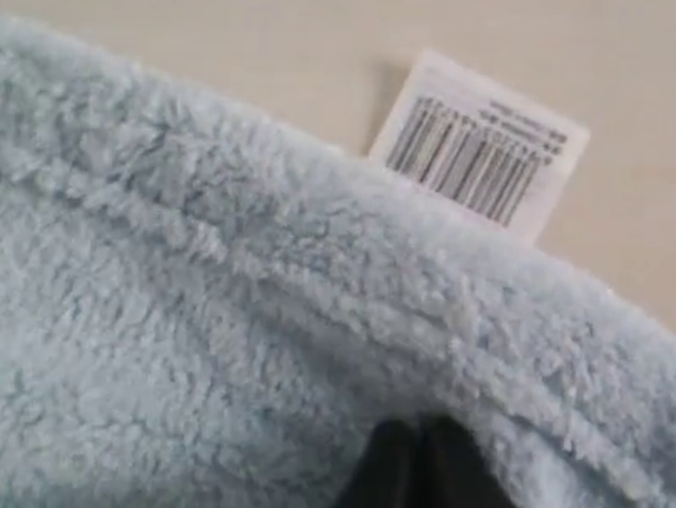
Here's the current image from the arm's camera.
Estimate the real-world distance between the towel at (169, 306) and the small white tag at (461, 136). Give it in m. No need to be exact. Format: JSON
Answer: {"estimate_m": 0.05}
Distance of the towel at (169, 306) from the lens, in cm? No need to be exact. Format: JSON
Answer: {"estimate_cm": 12}
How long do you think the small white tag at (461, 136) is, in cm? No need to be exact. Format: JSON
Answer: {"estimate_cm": 3}
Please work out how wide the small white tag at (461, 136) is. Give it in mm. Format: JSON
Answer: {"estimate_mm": 18}
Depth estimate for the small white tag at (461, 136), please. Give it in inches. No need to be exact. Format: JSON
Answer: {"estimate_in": 5}
